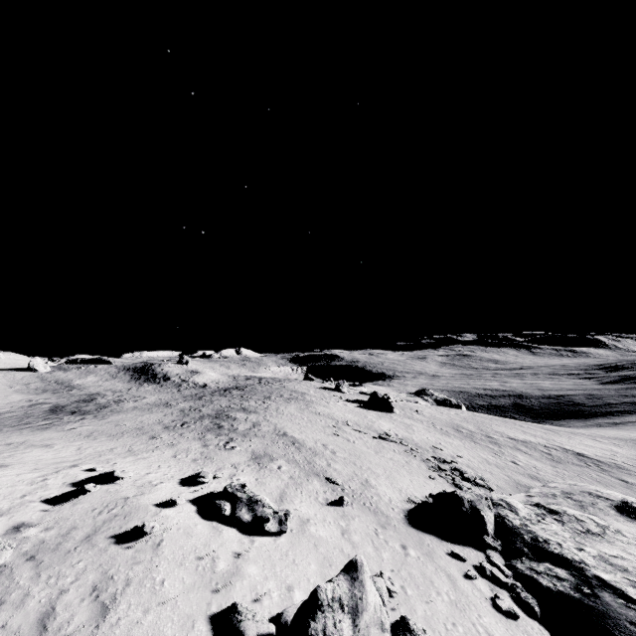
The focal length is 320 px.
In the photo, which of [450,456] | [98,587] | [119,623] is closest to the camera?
[119,623]

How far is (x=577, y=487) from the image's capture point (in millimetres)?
27078

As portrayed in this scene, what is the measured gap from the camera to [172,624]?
25.5 feet

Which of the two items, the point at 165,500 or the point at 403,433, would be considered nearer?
the point at 165,500

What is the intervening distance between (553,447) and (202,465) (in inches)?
1784

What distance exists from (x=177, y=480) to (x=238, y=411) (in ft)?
69.3

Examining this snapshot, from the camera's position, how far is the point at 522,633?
1161 cm

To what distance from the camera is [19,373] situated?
65.1 metres

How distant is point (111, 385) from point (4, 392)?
15.4 m

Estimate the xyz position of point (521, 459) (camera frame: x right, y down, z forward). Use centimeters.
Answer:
(2277, 1586, 3562)

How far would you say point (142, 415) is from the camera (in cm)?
3303

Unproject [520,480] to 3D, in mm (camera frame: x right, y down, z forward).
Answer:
(18820, 15121, 29594)

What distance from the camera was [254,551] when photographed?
11.1 m

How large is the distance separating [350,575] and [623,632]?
1200 centimetres

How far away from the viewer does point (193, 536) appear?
1074 cm

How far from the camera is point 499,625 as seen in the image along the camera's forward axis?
38.0ft

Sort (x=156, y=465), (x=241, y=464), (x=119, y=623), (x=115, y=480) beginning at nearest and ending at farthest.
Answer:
1. (x=119, y=623)
2. (x=115, y=480)
3. (x=156, y=465)
4. (x=241, y=464)

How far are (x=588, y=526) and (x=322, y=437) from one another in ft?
63.4

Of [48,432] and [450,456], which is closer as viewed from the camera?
[48,432]

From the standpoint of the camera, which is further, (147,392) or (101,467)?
(147,392)

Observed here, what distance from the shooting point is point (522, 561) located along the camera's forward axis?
15.7m

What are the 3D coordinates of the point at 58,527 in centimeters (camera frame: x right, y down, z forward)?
(-827, 666, 1012)

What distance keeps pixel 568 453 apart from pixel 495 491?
2179 cm
